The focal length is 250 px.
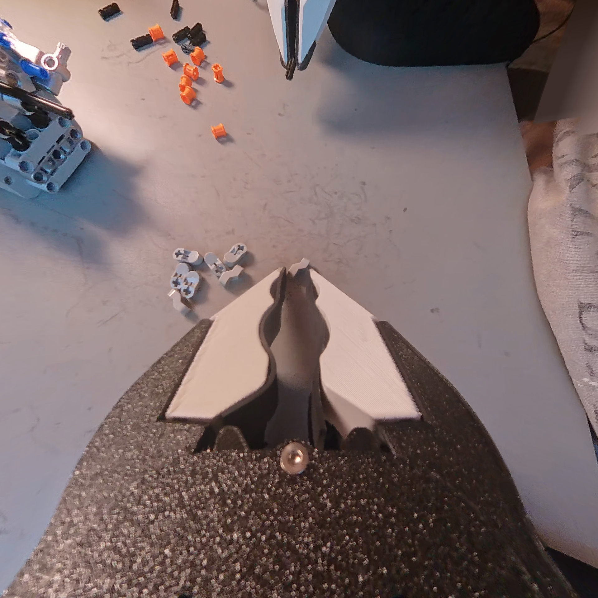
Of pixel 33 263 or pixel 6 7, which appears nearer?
pixel 33 263

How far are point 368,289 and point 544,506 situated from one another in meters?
0.153

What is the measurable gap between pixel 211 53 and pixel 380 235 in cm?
18.9

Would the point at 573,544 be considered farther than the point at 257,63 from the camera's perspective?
No

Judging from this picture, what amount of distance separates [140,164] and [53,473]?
0.583ft

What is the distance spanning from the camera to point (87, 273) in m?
0.145

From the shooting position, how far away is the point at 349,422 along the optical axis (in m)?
0.068

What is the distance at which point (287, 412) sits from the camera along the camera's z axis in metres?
0.138

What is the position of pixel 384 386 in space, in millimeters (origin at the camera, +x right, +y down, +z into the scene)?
(24, 25, 72)

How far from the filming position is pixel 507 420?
14.8 centimetres

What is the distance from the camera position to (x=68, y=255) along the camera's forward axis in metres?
0.146

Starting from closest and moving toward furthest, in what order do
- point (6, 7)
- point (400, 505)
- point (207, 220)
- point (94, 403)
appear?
1. point (400, 505)
2. point (94, 403)
3. point (207, 220)
4. point (6, 7)

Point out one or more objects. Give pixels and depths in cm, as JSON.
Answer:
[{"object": "grey connector", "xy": [299, 266], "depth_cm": 15.5}, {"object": "grey table", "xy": [356, 194], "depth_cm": 17.5}]

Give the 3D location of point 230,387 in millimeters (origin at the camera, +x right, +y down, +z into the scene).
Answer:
(-19, 25, 71)

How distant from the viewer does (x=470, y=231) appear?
0.177 metres

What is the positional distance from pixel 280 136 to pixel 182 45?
0.330 feet

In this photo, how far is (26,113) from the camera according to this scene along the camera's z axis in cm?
12.4

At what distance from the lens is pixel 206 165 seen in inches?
6.63
